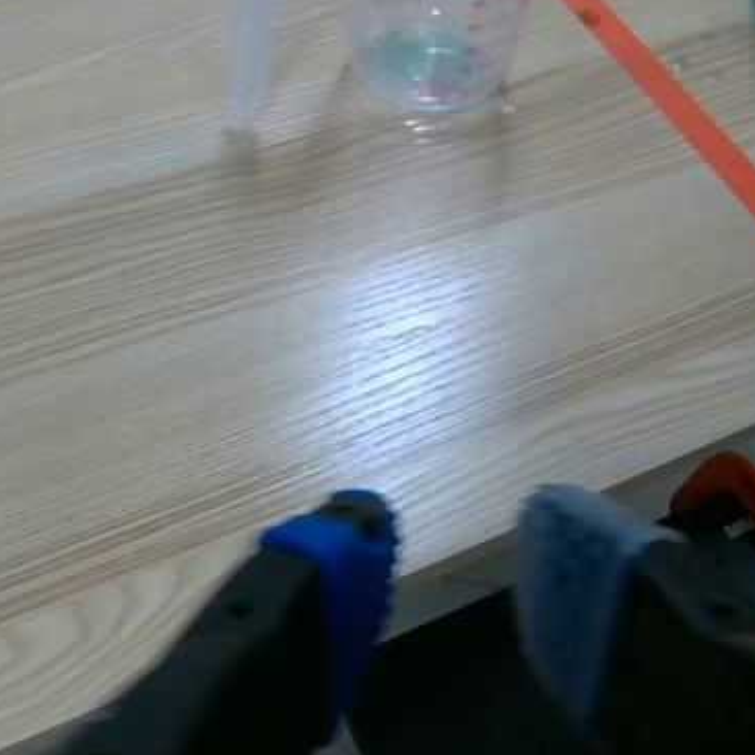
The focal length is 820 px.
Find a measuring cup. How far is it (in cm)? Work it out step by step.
Location: (430, 42)
Edge pixels: (351, 47), (514, 47)
Size in the image = 514 - 351 = 163 px
Real size ~ 7.0 cm
Distance = focal length * real size / size in the image = 820 * 7.0 / 163 = 35.2 cm
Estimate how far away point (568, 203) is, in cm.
34.4
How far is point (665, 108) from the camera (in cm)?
37.4
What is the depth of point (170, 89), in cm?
35.9
